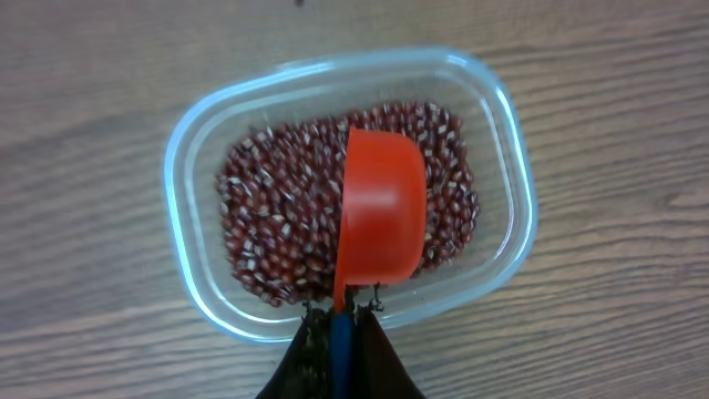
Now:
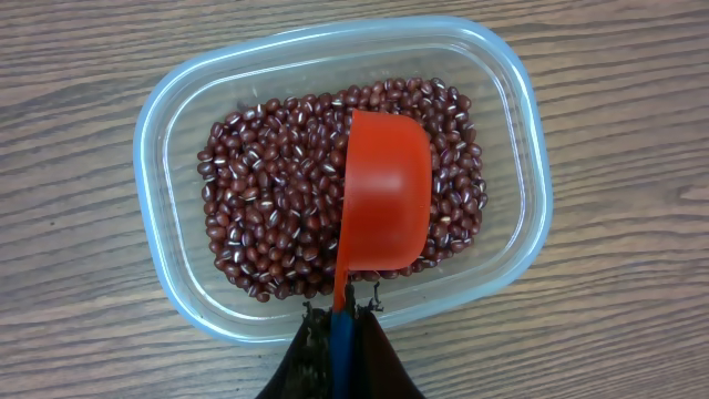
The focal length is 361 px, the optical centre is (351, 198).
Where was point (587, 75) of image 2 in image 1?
[574, 92]
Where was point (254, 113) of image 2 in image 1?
[265, 136]
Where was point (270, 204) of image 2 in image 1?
[282, 218]
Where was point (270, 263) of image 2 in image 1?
[283, 271]
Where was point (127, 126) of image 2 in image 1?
[151, 151]
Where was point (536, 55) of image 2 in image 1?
[524, 76]
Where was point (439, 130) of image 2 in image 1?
[432, 148]
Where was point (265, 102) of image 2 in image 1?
[275, 126]
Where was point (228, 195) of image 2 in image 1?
[243, 211]
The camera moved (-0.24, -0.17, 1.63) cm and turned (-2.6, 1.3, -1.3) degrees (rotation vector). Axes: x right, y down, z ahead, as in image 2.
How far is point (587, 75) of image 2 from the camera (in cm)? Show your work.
Same point in image 1: (574, 92)
Lens distortion: small
With the camera's turn undone = (574, 92) rotated by (2.6, -1.3, 1.3) degrees = (568, 81)
Shift in x = 568 - 587 = -19 px
Pixels from centre = 568 - 351 = 217 px
Depth = (focal length × move right - pixels from centre × move ahead) / shift = (361 × (-0.24) - 217 × 1.63) / (-19) = (-86.64 - 353.71) / (-19) = -440.35 / (-19) = 23.2 cm
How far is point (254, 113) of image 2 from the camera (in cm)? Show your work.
Same point in image 1: (265, 136)
Lens distortion: small
With the camera's turn undone = (265, 136) rotated by (2.6, -1.3, 1.3) degrees = (257, 117)
Shift in y = 117 - 113 = 4 px, too small to triangulate
Estimated depth ≈ 17.0 cm
